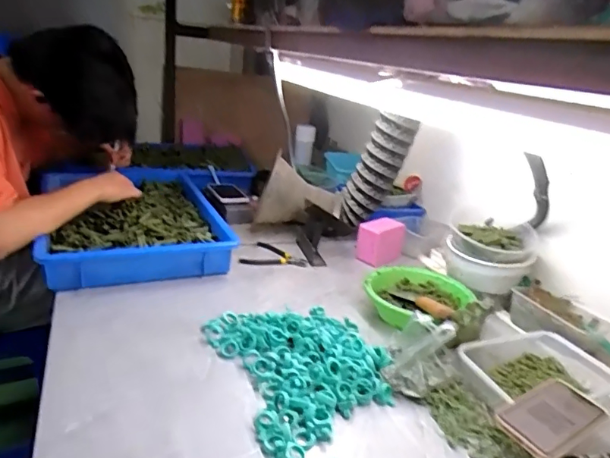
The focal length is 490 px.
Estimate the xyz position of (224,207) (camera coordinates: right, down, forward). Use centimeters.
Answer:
(-21.3, -5.7, 129.9)

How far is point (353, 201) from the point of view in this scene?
4.119 ft

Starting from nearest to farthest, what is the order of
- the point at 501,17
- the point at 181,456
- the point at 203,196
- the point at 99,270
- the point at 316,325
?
the point at 501,17
the point at 181,456
the point at 316,325
the point at 99,270
the point at 203,196

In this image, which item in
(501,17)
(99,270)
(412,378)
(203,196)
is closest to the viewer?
(501,17)

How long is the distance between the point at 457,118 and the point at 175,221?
74.0 centimetres

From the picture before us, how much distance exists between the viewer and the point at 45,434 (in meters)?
0.59

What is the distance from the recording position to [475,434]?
0.65 metres

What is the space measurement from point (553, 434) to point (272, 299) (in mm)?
548

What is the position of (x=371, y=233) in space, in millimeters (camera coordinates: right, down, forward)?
(156, 10, 1159)

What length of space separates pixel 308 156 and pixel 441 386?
117.3 cm

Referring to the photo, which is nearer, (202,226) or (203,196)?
(202,226)

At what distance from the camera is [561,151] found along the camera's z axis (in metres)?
1.15

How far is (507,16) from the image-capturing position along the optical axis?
0.49 metres

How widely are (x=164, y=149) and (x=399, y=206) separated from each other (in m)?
0.92

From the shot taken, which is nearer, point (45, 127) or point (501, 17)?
point (501, 17)

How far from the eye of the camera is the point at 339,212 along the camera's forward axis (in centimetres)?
123.9

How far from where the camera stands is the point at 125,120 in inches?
44.82

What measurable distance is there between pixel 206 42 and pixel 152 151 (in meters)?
0.44

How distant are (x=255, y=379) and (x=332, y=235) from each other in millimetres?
642

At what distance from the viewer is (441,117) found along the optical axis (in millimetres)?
1225

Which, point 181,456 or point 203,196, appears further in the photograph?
point 203,196

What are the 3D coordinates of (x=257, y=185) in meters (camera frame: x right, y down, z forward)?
(-0.149, -0.137, 1.546)

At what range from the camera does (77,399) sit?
64.3cm
